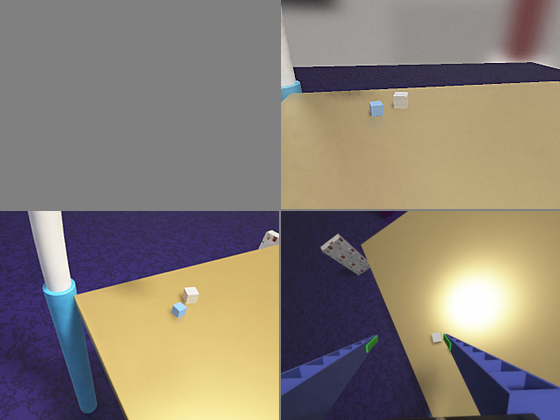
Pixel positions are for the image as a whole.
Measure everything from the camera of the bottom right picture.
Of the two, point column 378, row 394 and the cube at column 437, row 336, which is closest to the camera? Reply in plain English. The nearer to the camera, of point column 378, row 394 and the cube at column 437, row 336, is the cube at column 437, row 336.
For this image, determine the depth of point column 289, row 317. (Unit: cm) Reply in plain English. Point column 289, row 317 sits 185.6 cm from the camera.
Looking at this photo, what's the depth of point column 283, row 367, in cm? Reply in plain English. Relative to the camera, point column 283, row 367 sits at a depth of 170.0 cm.
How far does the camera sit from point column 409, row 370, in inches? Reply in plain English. The range from the camera to point column 409, row 370 is 48.4 in.
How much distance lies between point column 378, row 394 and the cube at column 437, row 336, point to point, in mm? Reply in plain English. Measured point to point, point column 378, row 394 and the cube at column 437, row 336 are 1303 mm apart.
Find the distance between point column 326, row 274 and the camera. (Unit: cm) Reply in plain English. In camera coordinates, point column 326, row 274 has a depth of 180.1 cm.
